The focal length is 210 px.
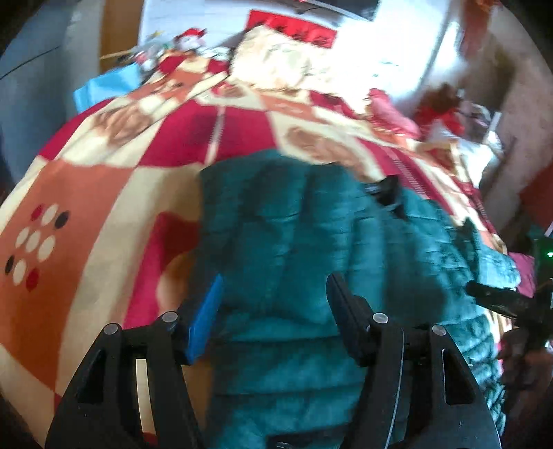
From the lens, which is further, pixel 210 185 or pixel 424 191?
pixel 424 191

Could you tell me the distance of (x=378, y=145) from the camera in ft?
1.90

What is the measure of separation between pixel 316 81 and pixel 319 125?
1.633 ft

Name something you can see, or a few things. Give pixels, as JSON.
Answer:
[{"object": "teal puffer jacket", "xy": [294, 249]}]

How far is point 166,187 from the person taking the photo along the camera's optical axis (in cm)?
26.9

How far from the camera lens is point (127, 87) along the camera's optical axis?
0.56 meters

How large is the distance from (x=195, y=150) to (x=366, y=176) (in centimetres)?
34.4

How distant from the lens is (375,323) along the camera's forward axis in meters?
0.07

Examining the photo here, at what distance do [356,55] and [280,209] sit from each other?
48.76 inches

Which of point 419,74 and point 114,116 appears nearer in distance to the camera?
point 114,116

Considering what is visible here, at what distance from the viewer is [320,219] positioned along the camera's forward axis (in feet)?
0.58

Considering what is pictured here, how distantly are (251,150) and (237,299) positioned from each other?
0.950 ft

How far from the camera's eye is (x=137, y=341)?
0.202 ft

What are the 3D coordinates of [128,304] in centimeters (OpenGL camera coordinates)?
(-13.9, -7.6, -15.8)

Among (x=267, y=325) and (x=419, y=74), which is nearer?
(x=267, y=325)

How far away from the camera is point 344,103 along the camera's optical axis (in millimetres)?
853

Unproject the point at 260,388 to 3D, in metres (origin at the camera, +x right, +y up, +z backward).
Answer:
(-0.009, -0.121, -0.124)

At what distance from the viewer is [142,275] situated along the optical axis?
0.583 feet
